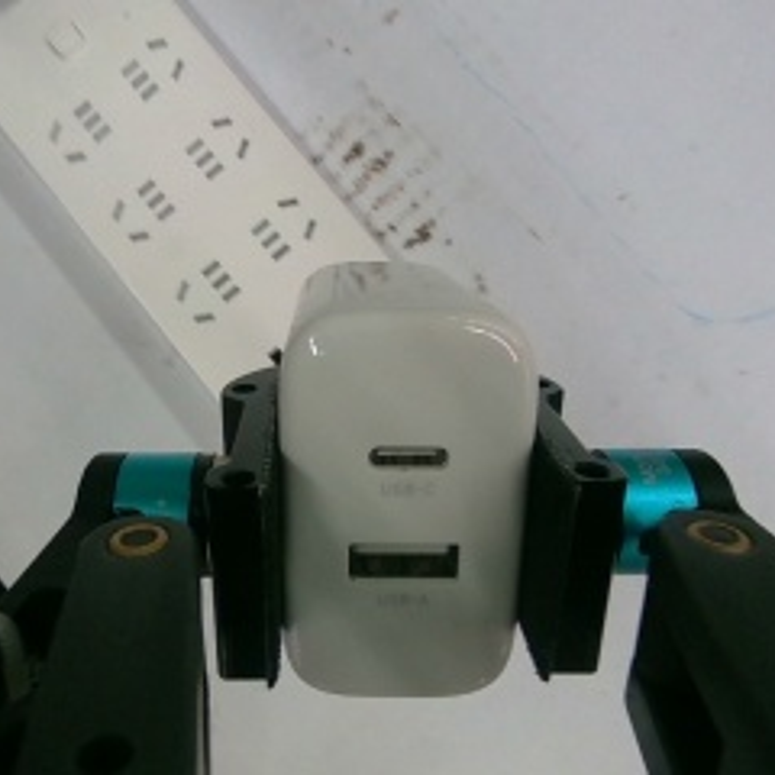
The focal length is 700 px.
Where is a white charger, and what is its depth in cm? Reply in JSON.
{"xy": [411, 395], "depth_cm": 8.5}
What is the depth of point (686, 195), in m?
0.288
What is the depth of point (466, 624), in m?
0.094
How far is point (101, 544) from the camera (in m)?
0.071
